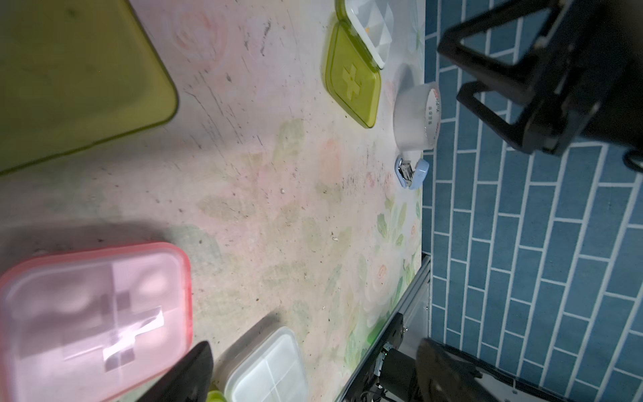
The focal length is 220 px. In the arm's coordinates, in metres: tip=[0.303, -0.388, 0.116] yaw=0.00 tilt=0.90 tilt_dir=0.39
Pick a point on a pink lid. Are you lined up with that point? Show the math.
Pink lid: pixel (97, 309)
Spot straight below the gripper: (206, 276)
Offset right in the image ≈ -0.057 m
Offset up in the image ≈ 0.009 m (measured in the arm's xy plane; from this camera angle, the point appears below the landing spot)
Image right, in the arm's axes = (cos(yaw), sin(yaw)) = (cos(0.00), sin(0.00)) = (1.000, 0.000)
Image up, in the arm's axes = (-sin(yaw), cos(yaw)) = (0.000, 1.000)
Move = offset right * image right + offset up * image up = -0.057 * (1.000, 0.000) + 0.009 * (0.000, 1.000) = (-0.057, 0.009) m
Goal = tip + move = (0.303, -0.388) + (-0.057, 0.009) = (0.246, -0.379) m
Distance to move = sqrt((-0.057)^2 + 0.009^2) = 0.058 m
Lined up (within 0.02 m)? 0.058 >= 0.02, so no
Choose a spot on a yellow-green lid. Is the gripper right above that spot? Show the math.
Yellow-green lid: pixel (353, 80)
Spot straight below the gripper: (206, 276)
Offset right in the image ≈ 0.175 m
Offset up in the image ≈ 0.165 m
Image right, in the arm's axes = (cos(yaw), sin(yaw)) = (cos(0.00), sin(0.00)) = (1.000, 0.000)
Image up, in the arm's axes = (-sin(yaw), cos(yaw)) = (0.000, 1.000)
Move = offset right * image right + offset up * image up = 0.175 * (1.000, 0.000) + 0.165 * (0.000, 1.000) = (0.175, 0.165) m
Goal = tip + move = (0.303, -0.388) + (0.175, 0.165) = (0.478, -0.223) m
Distance to move = sqrt(0.175^2 + 0.165^2) = 0.241 m
Lined up (within 0.02 m)? 0.241 >= 0.02, so no
